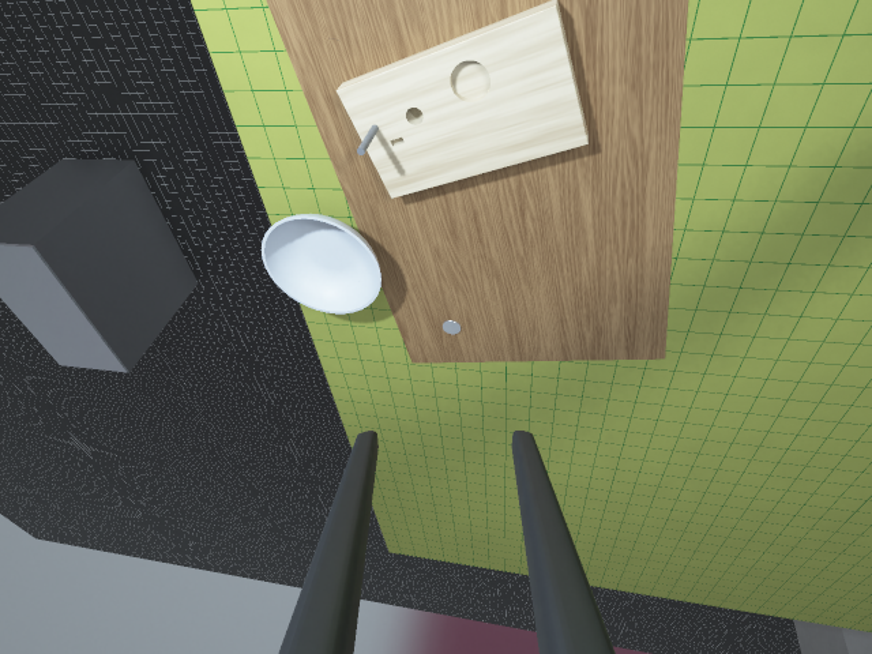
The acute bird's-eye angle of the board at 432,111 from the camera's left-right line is 23°.
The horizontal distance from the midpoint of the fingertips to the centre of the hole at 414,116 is 4 in.
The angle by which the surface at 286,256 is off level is 44°.
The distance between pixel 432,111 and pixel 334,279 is 8 in.
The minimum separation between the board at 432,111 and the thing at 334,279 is 2 in.
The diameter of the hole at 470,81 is 1 in.
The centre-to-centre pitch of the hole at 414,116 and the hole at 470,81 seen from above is 2 in.
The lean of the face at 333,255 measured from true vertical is 90°.
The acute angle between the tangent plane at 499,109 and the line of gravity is 90°.
